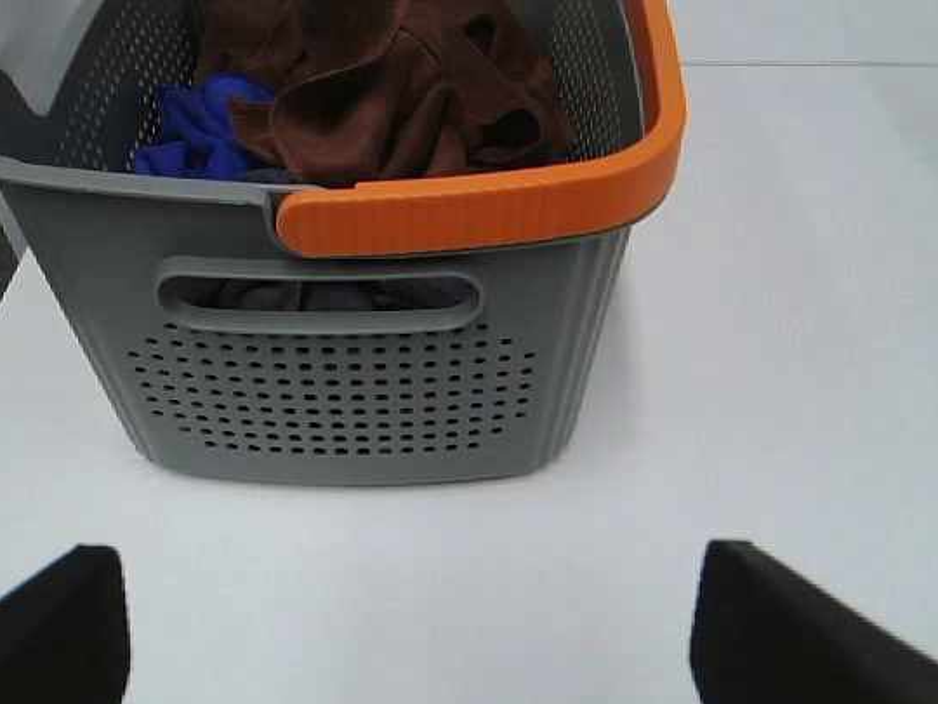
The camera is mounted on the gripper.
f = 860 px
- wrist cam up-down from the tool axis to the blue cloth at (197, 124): Up 1.4 inches
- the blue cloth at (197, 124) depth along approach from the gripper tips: 15.9 inches
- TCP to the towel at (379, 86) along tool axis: 13.1 inches
